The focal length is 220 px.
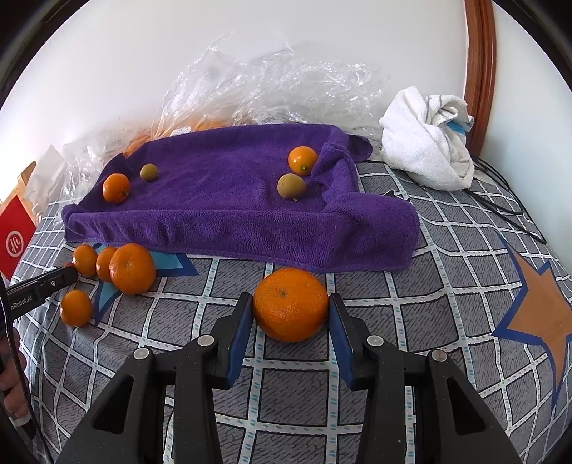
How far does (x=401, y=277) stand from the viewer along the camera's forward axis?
14.3 cm

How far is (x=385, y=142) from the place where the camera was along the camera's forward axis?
0.808 feet

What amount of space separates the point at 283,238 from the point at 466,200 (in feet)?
0.781

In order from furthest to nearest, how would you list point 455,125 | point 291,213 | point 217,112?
point 217,112 > point 455,125 > point 291,213

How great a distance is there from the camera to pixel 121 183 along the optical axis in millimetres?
219

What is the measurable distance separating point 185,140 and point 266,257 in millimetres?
272

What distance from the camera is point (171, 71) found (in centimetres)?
31.4

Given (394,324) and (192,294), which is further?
(192,294)

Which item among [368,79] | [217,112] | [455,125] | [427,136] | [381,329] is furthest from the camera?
[217,112]

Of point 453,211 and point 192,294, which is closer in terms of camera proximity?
point 192,294

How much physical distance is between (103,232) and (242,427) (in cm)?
21.9

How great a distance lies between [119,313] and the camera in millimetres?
130

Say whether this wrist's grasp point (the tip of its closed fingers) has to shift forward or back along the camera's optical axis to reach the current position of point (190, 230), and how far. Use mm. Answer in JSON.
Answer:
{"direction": "forward", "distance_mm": 26}

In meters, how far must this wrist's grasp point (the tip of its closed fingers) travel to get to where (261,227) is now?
0.053

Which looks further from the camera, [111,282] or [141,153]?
[141,153]

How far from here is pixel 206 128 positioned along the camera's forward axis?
328 mm

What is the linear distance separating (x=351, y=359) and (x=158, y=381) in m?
0.071

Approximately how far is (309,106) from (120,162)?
0.327m

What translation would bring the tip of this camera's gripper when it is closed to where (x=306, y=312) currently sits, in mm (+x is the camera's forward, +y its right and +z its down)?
(-29, 7, -4)

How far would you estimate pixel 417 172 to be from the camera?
208mm

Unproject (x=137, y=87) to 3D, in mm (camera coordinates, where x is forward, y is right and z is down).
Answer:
(324, -358, -366)

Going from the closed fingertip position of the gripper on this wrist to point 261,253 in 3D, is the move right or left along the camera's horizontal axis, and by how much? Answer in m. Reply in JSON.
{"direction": "left", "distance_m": 0.021}

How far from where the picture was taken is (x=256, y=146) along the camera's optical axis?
29.4 cm

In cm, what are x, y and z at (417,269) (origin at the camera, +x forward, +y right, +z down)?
(14.4, 9.4, 1.9)

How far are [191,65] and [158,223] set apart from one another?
0.338m

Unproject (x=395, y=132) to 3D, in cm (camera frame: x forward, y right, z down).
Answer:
(23.4, 13.5, -14.2)

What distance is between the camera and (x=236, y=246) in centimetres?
15.7
